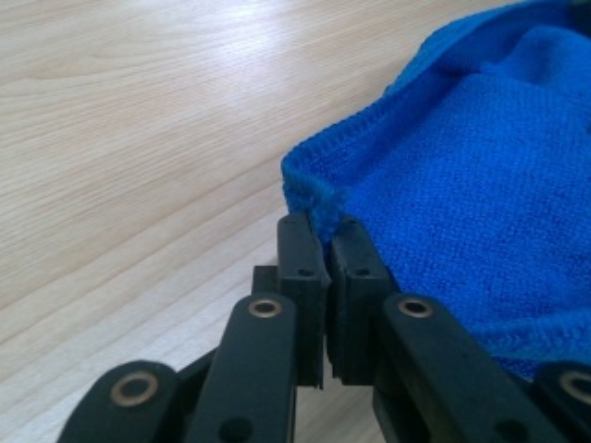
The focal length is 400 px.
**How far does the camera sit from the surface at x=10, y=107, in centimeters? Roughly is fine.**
~17 centimeters

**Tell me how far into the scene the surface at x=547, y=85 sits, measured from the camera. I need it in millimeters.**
~174 millimeters

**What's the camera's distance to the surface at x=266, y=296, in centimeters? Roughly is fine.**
~8 centimeters

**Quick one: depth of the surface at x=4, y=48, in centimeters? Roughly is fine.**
~19 centimeters

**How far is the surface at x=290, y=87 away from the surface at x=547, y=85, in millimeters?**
~111 millimeters

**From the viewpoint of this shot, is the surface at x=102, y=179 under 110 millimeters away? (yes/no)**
no

